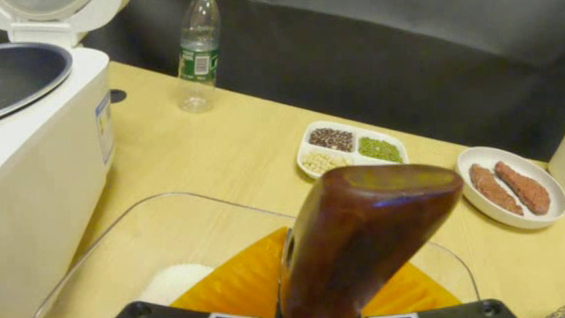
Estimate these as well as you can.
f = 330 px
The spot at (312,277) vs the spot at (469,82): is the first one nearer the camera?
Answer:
Yes.
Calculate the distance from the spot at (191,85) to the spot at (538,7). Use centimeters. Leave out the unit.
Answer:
70.9
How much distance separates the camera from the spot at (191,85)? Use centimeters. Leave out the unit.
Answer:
47.8
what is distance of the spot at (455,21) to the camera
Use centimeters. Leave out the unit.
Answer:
49.5
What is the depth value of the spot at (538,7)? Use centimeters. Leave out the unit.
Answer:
42.5
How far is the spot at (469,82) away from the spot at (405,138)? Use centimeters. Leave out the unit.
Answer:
21.4
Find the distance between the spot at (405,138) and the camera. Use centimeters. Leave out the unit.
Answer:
51.9
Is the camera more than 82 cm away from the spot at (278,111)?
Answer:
No.
